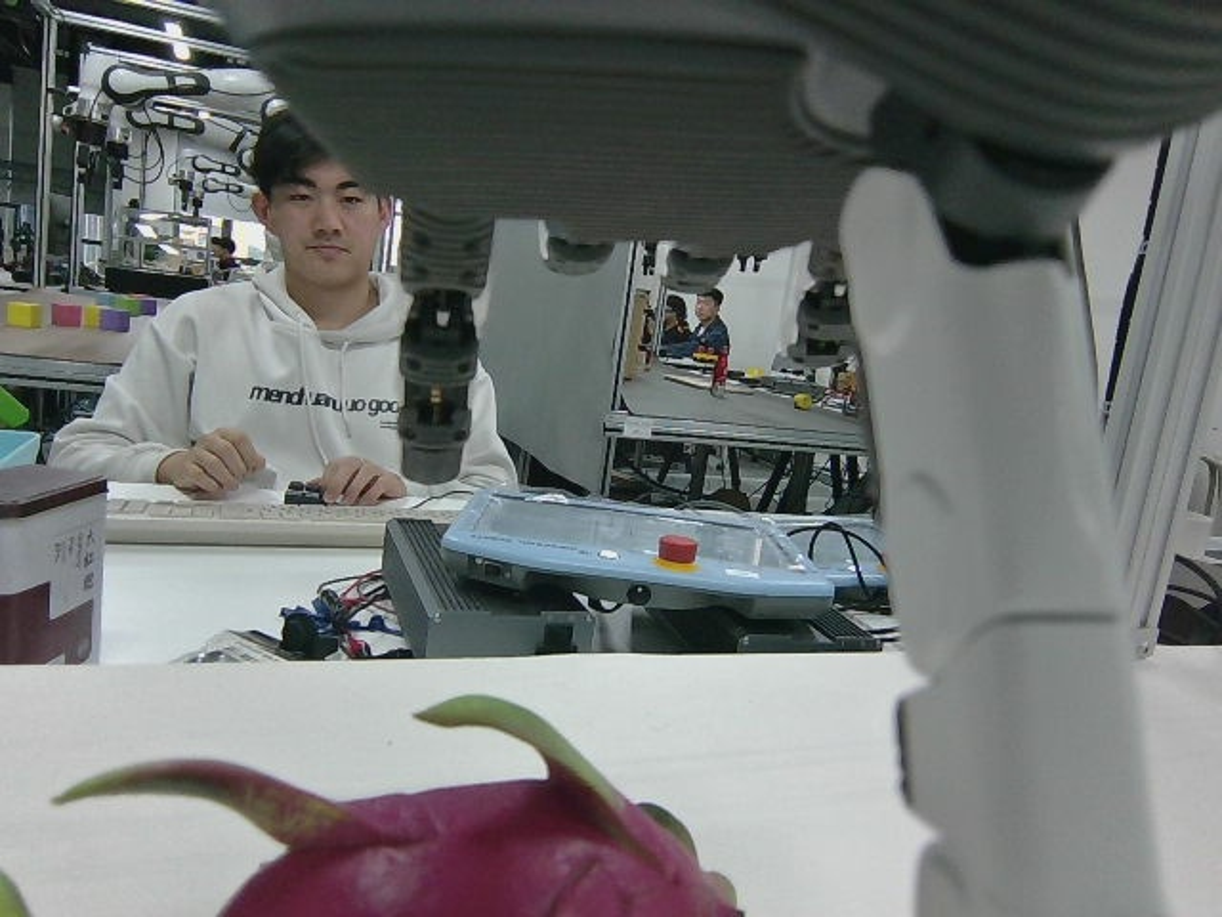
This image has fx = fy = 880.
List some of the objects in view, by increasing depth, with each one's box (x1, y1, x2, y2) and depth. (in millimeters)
- pink dragon fruit: [57, 695, 741, 917]; 175 mm
- red button: [659, 535, 699, 564]; 658 mm
- blue control panel: [441, 489, 834, 619]; 675 mm
- white keyboard: [105, 499, 460, 548]; 837 mm

